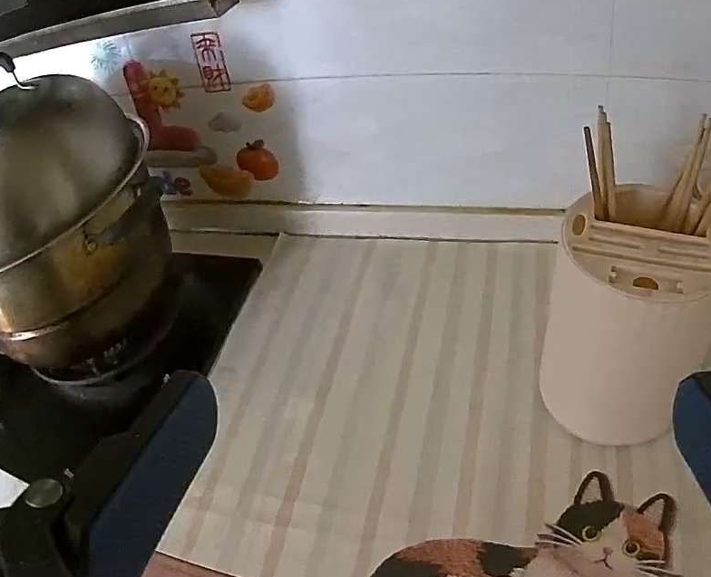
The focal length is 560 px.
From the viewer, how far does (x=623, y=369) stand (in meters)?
0.393

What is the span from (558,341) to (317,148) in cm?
39.5

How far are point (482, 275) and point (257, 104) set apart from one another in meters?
0.351

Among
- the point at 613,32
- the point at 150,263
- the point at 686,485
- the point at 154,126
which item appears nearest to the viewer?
the point at 686,485

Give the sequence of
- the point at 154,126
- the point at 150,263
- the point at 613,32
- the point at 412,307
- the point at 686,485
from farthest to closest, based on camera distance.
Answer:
the point at 154,126 → the point at 412,307 → the point at 150,263 → the point at 613,32 → the point at 686,485

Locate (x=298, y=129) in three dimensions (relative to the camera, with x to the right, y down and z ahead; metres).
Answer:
(-0.074, -0.197, 0.669)

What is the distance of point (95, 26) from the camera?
52.2cm

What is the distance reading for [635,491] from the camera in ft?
1.429

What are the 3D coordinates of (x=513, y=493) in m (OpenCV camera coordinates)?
(0.137, 0.190, 0.466)

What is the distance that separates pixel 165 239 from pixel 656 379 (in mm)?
523

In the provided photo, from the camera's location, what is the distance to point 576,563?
404 millimetres

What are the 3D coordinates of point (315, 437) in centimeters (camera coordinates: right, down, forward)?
(-4.3, 15.1, 54.3)

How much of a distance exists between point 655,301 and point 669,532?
0.753ft

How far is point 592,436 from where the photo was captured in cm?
47.1

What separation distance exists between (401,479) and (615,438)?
20.2 cm

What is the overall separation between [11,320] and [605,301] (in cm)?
54.0

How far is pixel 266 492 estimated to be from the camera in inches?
19.98

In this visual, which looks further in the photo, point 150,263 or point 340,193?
point 340,193

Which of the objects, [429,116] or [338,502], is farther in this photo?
[429,116]

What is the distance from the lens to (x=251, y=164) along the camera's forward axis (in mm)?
730

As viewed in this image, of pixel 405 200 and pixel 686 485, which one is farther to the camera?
pixel 405 200

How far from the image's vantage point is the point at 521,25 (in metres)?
0.500

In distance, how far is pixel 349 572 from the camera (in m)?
0.439
